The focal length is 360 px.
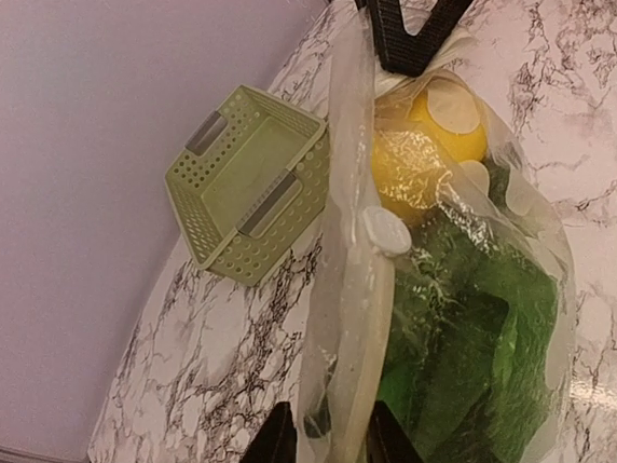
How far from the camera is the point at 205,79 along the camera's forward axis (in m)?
0.621

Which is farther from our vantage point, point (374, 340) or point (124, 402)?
point (124, 402)

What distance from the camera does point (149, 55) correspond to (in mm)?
541

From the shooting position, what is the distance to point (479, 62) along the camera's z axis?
0.387 meters

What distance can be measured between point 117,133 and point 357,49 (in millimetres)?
545

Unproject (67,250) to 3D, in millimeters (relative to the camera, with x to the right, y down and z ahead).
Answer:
(-396, 33, 509)

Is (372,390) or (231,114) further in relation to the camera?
(231,114)

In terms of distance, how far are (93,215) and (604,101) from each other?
2.331 feet

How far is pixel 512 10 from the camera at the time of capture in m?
0.391

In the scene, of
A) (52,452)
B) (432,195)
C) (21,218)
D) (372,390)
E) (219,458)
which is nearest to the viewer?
(372,390)

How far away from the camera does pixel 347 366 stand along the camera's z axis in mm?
81

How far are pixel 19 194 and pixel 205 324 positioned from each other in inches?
14.15

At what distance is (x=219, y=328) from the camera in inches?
17.59

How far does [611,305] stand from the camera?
0.200m

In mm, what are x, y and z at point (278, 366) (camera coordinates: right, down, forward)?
(-32, 141, 363)

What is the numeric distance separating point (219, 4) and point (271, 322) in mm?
592

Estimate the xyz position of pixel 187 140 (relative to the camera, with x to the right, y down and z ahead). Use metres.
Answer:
(-0.206, -0.152, 0.581)

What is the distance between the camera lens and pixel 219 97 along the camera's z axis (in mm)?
648

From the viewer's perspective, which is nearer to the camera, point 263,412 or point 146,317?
point 263,412

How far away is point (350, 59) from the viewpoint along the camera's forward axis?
0.117 meters

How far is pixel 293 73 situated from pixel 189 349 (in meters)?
0.515

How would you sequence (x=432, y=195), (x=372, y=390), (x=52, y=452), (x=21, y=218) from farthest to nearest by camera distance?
(x=52, y=452), (x=21, y=218), (x=432, y=195), (x=372, y=390)

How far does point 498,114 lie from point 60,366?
75.7 centimetres
